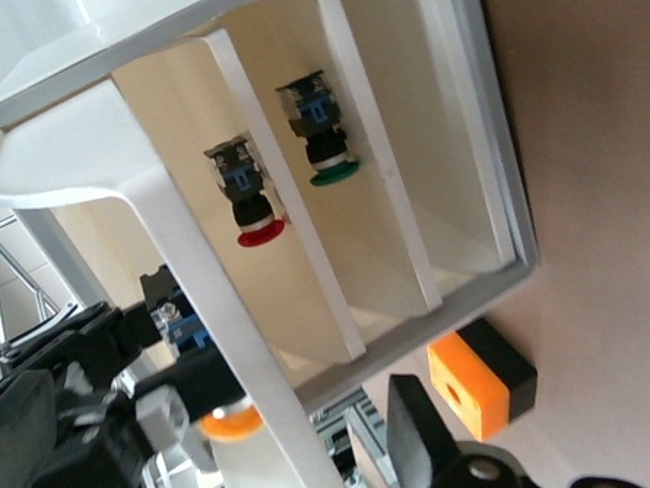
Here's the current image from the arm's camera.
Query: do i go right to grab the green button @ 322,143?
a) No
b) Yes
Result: b) Yes
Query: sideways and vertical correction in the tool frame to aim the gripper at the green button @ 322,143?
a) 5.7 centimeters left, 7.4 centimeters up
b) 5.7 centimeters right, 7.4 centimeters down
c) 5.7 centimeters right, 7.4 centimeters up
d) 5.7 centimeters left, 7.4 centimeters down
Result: c) 5.7 centimeters right, 7.4 centimeters up
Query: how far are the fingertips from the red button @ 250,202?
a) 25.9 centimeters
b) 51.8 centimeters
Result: a) 25.9 centimeters
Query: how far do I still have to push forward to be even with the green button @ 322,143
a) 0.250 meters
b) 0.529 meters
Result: a) 0.250 meters
